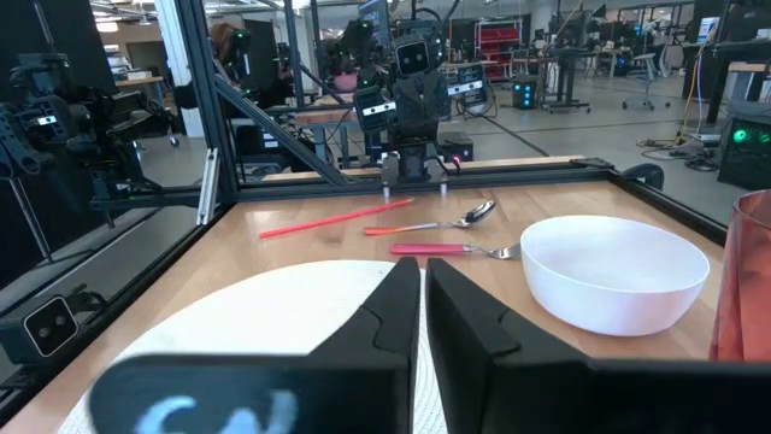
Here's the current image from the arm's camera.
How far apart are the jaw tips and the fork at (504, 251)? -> approximately 16.5 inches
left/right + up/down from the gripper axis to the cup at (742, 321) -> right 7.4 inches, then down 3.0 inches
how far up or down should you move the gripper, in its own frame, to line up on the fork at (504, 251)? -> down 6.4 inches
